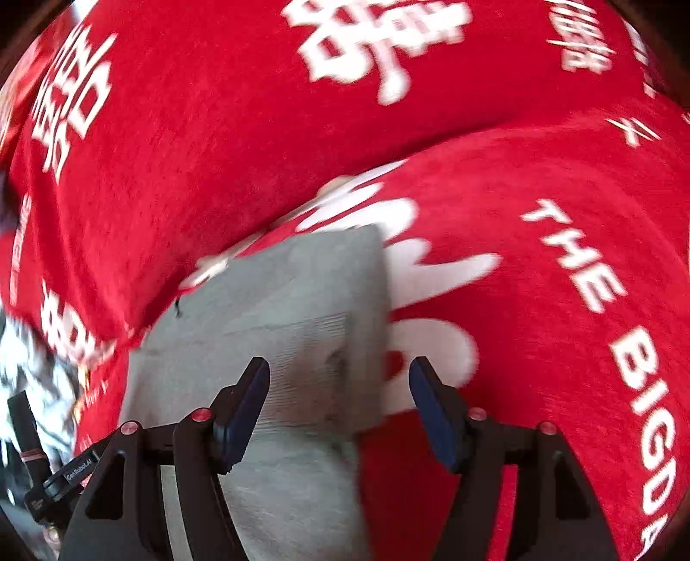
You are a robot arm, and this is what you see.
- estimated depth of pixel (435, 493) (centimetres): 9.6
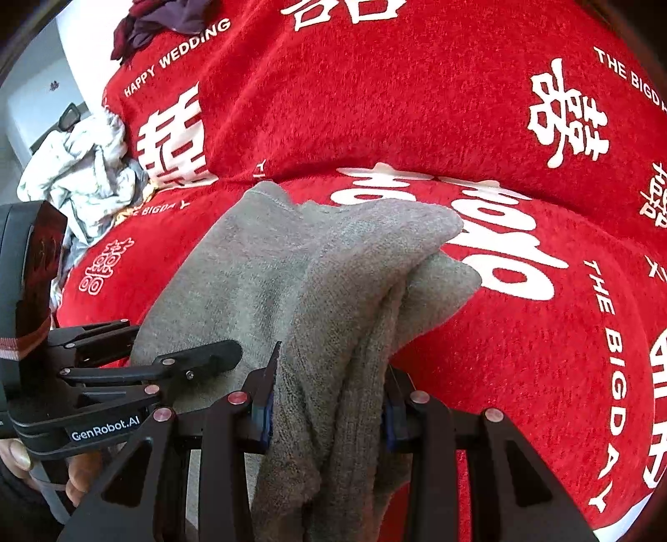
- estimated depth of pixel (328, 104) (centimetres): 36.1
